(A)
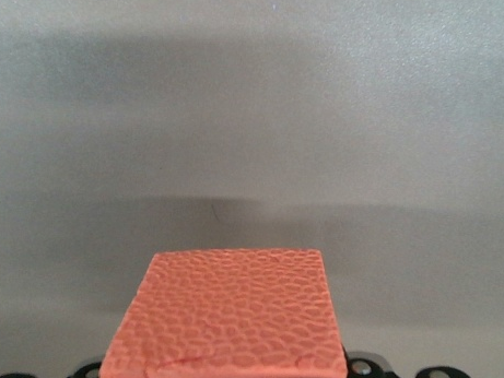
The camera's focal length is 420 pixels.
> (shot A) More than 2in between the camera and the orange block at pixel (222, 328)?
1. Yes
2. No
1
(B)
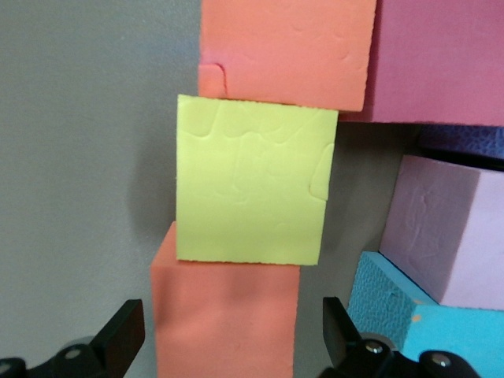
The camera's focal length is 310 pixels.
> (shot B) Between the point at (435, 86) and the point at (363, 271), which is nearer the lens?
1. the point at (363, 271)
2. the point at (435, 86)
2
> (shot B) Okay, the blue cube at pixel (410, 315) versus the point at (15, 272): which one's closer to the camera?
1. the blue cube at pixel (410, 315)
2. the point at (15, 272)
1
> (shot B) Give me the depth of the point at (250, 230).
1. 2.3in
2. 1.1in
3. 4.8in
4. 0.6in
3
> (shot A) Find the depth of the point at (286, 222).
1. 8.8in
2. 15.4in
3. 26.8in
1
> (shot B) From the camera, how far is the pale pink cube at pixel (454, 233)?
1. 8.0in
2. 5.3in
2
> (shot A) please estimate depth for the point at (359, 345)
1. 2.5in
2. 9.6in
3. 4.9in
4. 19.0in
2
